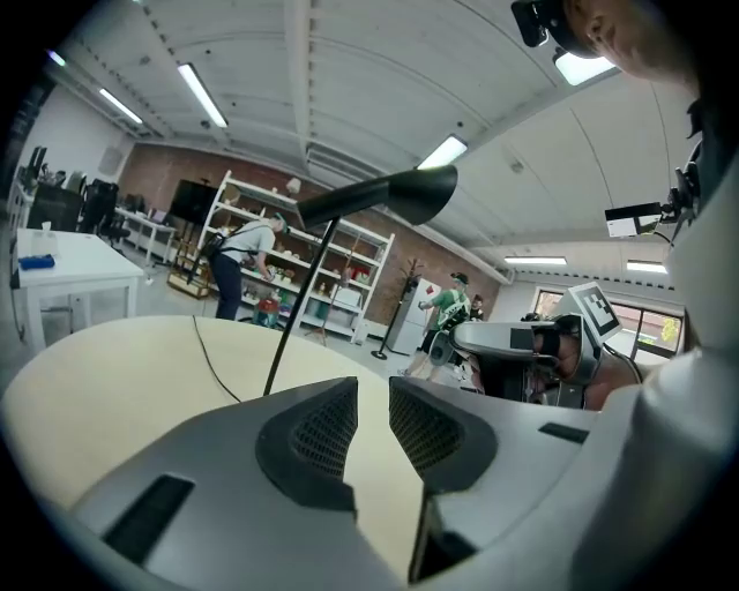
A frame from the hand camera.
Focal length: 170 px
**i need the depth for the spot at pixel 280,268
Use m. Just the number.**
2.9

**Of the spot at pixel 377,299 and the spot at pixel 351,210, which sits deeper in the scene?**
spot at pixel 377,299

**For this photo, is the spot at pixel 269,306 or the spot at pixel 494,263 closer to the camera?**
spot at pixel 269,306

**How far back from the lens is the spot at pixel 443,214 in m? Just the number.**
3.1

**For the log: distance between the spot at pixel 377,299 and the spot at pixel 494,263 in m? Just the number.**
3.4

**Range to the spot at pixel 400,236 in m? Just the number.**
3.5

